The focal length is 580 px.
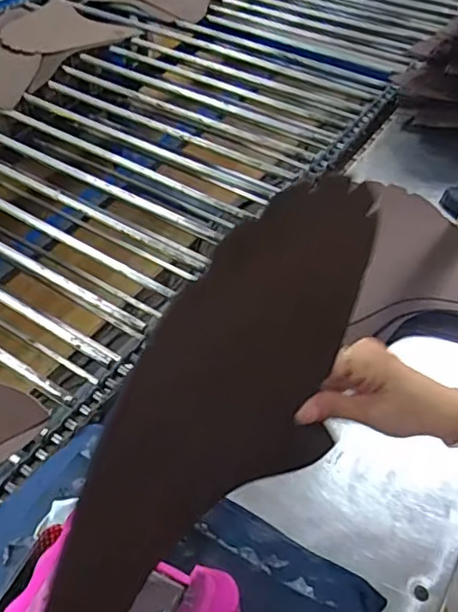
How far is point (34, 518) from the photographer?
18.07 inches

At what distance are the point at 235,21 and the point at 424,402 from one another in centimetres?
104.1

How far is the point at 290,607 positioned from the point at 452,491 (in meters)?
0.17

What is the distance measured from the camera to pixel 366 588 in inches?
16.85

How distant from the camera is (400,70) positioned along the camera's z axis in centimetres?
102.1

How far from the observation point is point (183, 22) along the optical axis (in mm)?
1188

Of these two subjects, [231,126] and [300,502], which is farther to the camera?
[231,126]

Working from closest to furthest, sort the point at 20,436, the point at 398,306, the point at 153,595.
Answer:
1. the point at 153,595
2. the point at 20,436
3. the point at 398,306

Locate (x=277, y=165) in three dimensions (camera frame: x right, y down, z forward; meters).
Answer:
(0.070, -0.204, 0.840)

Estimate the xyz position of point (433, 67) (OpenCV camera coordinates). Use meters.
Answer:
(0.295, -0.346, 0.847)

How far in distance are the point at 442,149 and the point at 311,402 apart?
606mm

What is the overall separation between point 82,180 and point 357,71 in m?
0.55

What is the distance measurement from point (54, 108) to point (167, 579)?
81.8 cm

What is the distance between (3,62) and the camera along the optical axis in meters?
1.02

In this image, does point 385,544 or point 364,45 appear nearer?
point 385,544

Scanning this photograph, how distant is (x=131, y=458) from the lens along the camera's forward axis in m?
0.36

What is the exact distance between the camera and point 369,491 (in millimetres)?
500

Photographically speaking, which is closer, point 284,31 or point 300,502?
point 300,502

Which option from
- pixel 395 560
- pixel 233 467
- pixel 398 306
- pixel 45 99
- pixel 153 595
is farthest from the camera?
pixel 45 99

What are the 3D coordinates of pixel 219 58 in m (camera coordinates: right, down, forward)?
(-0.019, -0.469, 1.092)

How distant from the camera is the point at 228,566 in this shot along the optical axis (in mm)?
447

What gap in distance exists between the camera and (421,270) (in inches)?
25.18

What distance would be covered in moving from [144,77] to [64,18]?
0.977 feet
